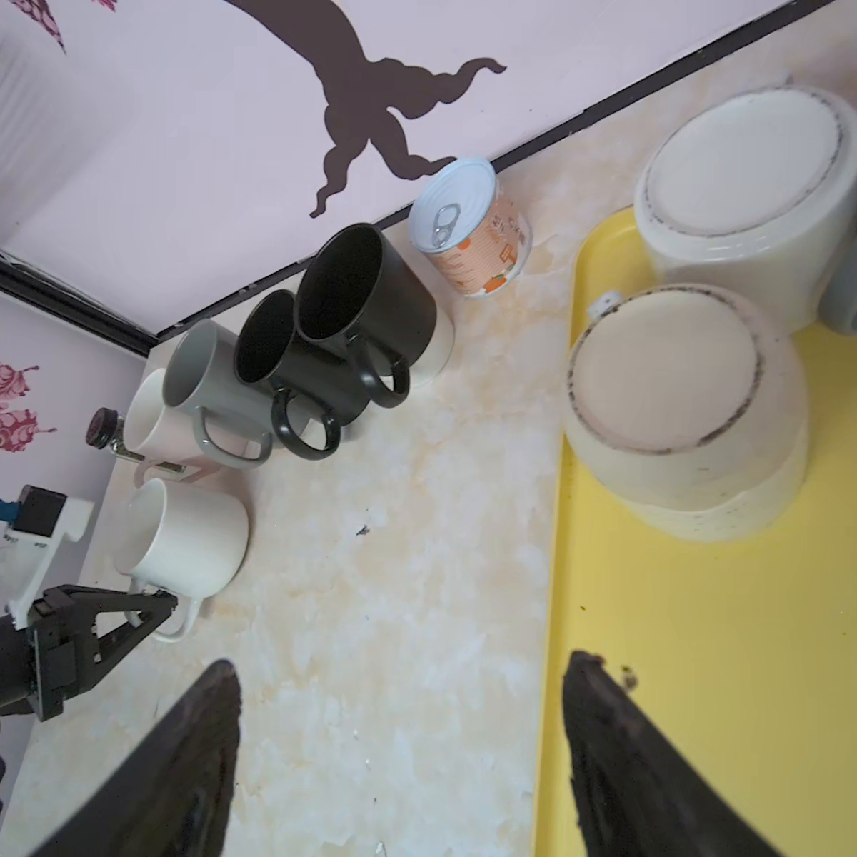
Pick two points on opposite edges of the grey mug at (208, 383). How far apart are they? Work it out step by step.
True size ≈ 12.8 cm
Endpoints: (180, 341), (261, 462)
Size in pixels = √((261 − 180)² + (462 − 341)²) = 146 px
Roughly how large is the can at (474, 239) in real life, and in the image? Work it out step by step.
True size ≈ 9.5 cm
Endpoints: (435, 176), (503, 286)
Size in pixels = √((503 − 435)² + (286 − 176)²) = 129 px
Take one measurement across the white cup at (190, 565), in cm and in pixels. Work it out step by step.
True size ≈ 11.0 cm
Endpoints: (116, 546), (232, 577)
Size in pixels = √((232 − 116)² + (577 − 546)²) = 120 px
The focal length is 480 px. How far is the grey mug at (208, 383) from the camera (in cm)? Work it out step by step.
Distance = focal length × true size / size in pixels = 480 × 12.8 / 146 = 42.1 cm
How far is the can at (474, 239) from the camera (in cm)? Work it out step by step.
Distance = focal length × true size / size in pixels = 480 × 9.5 / 129 = 35.3 cm
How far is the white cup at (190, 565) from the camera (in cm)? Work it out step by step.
Distance = focal length × true size / size in pixels = 480 × 11.0 / 120 = 44.0 cm
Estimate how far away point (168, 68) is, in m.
0.441
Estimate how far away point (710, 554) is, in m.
0.232
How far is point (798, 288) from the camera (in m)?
0.211
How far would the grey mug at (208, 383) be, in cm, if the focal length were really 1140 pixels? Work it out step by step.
Distance = focal length × true size / size in pixels = 1140 × 12.8 / 146 = 99.9 cm
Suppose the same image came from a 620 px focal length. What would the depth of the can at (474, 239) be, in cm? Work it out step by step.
Distance = focal length × true size / size in pixels = 620 × 9.5 / 129 = 45.7 cm
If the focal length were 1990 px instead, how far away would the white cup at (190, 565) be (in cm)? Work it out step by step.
Distance = focal length × true size / size in pixels = 1990 × 11.0 / 120 = 182.4 cm
